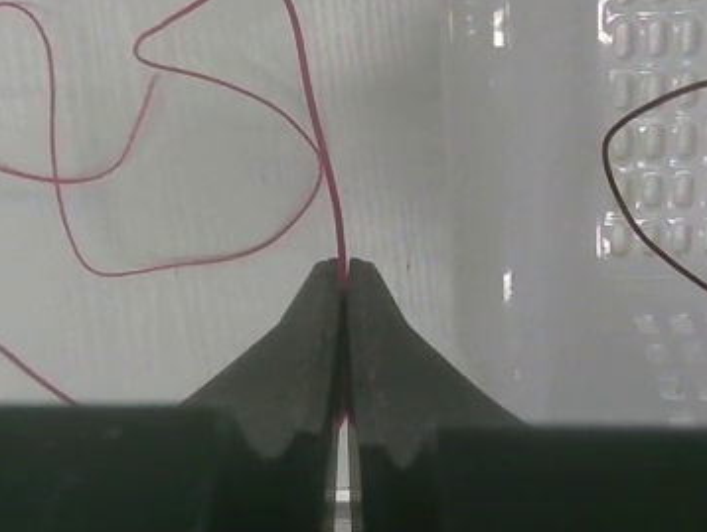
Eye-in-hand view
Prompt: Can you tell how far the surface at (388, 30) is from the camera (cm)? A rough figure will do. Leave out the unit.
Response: 24

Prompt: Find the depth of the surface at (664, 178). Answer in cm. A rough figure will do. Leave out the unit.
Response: 24

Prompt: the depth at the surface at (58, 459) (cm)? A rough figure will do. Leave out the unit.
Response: 3

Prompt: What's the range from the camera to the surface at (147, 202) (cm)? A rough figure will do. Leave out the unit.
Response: 27

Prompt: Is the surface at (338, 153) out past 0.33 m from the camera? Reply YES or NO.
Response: NO

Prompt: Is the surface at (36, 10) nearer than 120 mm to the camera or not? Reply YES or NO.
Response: NO

